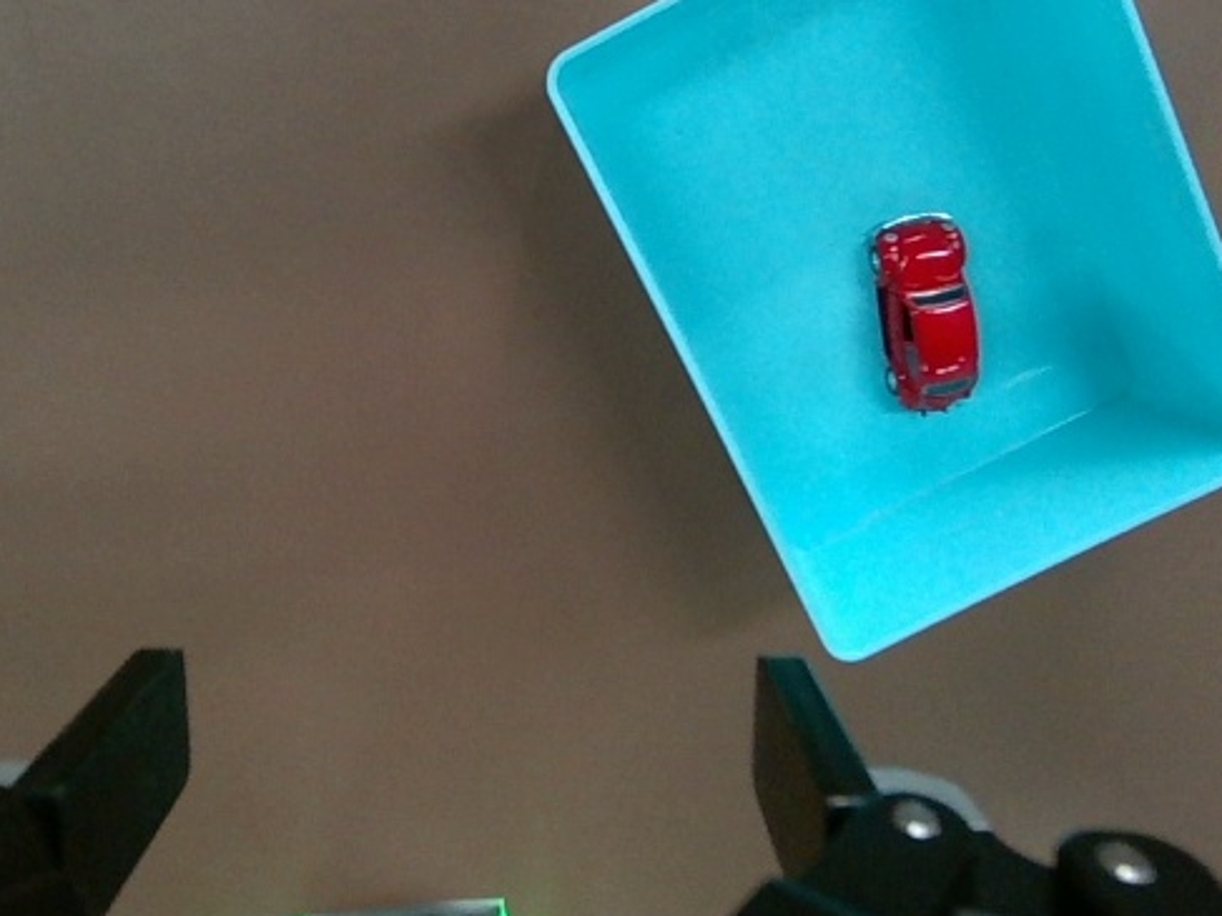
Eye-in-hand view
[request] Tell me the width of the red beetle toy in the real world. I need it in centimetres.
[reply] Approximately 4.8 cm.
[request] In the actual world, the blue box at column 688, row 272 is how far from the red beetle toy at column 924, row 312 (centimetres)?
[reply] Approximately 12.4 cm.
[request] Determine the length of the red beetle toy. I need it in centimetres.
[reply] Approximately 10.5 cm.
